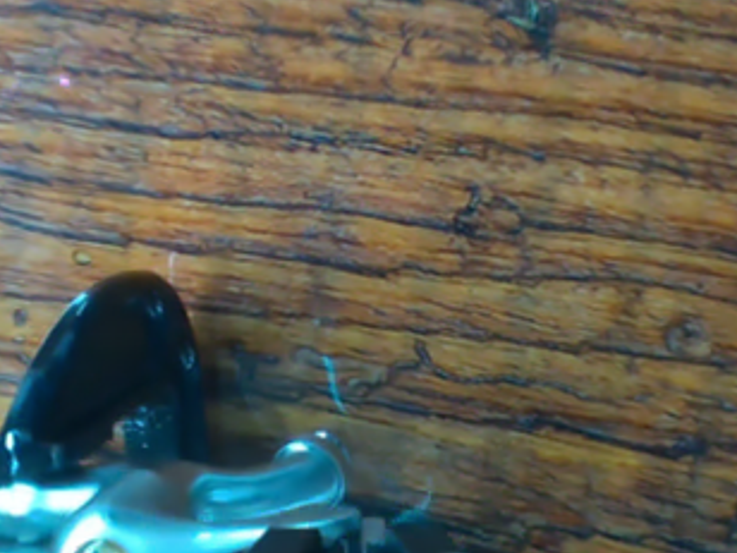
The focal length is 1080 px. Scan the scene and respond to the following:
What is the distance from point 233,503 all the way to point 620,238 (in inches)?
8.03

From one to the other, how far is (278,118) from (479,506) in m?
0.172

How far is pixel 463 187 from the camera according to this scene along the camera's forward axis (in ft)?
1.367

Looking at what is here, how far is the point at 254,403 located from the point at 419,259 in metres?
0.086

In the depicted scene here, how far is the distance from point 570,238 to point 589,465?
9.0 centimetres

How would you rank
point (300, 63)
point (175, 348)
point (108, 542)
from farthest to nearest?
point (300, 63) → point (175, 348) → point (108, 542)

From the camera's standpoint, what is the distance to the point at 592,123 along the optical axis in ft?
1.357

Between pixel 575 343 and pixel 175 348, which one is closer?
pixel 175 348

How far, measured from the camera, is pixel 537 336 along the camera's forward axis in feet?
1.389

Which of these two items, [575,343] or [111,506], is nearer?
[111,506]

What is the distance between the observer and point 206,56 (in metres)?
0.411

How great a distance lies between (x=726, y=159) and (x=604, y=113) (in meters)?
0.050

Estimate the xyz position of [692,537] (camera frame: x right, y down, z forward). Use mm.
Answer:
(128, 103, 433)

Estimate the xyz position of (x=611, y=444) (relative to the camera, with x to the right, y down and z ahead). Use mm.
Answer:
(96, 66, 428)

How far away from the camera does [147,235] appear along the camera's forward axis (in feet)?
1.374

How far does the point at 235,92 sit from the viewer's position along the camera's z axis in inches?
16.24

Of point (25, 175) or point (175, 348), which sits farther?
point (25, 175)

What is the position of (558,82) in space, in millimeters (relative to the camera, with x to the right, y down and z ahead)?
(73, -74, 412)

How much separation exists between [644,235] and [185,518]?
22.6 cm

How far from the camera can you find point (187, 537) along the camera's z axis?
26.4 cm

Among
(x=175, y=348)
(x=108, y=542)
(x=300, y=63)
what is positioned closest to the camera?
(x=108, y=542)

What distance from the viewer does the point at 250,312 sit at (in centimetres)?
42.2

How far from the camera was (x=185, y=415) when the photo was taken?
0.397 metres
